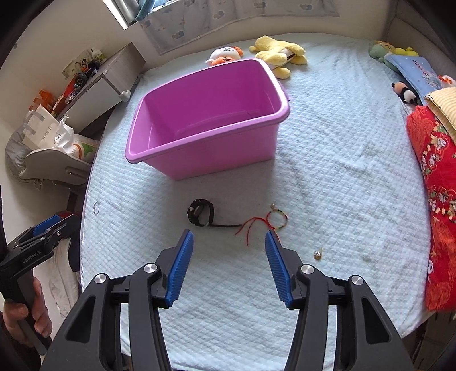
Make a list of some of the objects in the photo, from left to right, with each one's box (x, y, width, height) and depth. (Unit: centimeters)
pink plastic bin: [125, 59, 164, 121]; 53.6 cm
orange and white plush toy: [205, 46, 38, 20]; 56.5 cm
yellow plush toy: [249, 36, 58, 43]; 47.2 cm

